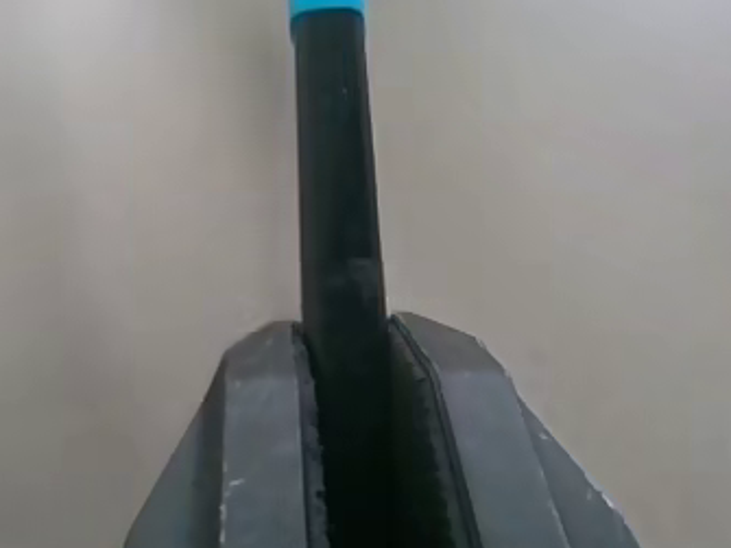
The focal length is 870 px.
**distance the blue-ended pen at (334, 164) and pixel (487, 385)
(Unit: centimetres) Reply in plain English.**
The distance separating the blue-ended pen at (334, 164) and pixel (487, 385) is roughly 3.4 centimetres.

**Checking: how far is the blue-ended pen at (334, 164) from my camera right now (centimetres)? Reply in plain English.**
The distance from the camera to the blue-ended pen at (334, 164) is 9.8 centimetres.

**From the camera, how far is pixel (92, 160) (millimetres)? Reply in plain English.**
In this image, the depth of pixel (92, 160) is roughly 155 millimetres.

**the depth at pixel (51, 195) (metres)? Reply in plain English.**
Looking through the camera, pixel (51, 195) is about 0.148 metres away.

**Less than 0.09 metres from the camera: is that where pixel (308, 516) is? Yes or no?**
Yes.

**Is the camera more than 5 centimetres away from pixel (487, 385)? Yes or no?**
Yes.

